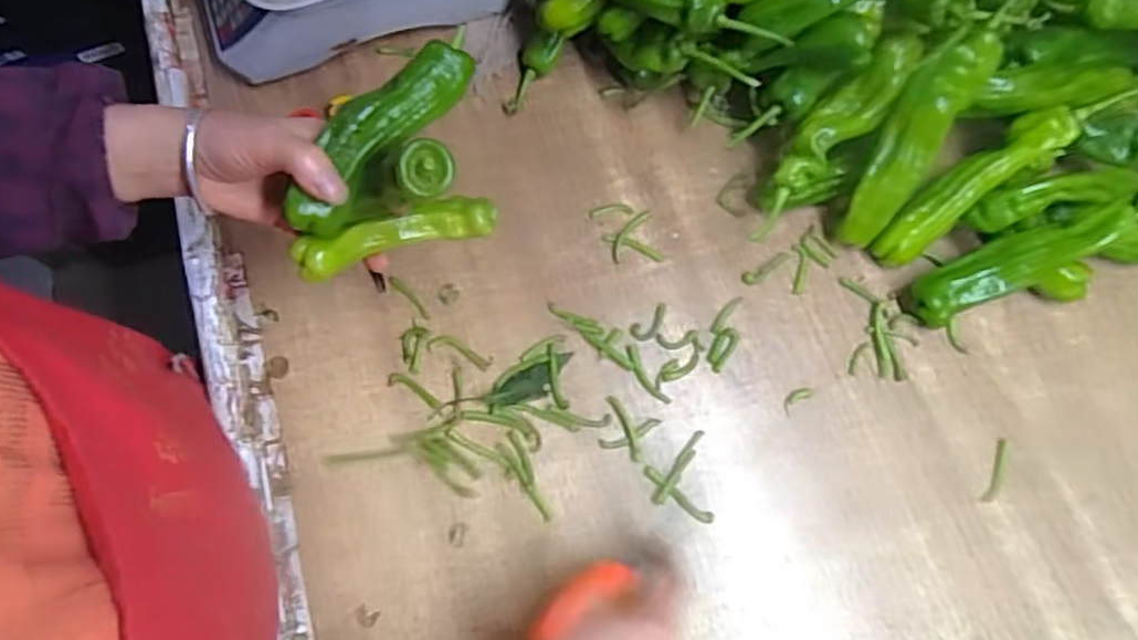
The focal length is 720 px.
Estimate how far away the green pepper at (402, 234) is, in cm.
44.4
